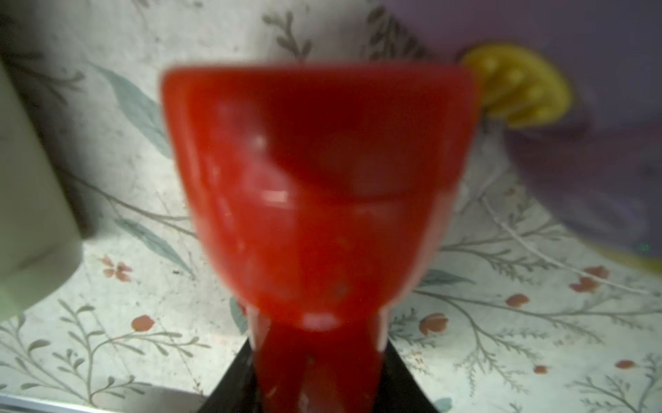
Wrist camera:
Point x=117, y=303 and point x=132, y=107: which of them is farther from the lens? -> Point x=117, y=303.
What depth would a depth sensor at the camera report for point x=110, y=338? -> 0.098 m.
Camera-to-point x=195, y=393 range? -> 0.114 m.
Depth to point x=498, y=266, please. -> 0.083 m.
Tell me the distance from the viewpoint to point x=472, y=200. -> 0.073 m.
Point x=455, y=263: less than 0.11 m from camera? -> Yes.
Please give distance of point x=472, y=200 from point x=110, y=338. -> 0.149 m.
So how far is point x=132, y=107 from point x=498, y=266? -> 0.124 m.
